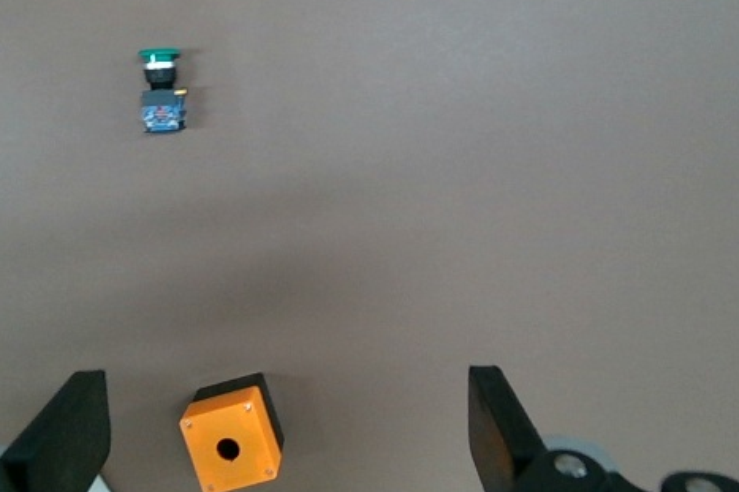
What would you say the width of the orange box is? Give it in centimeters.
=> 9.0 centimeters
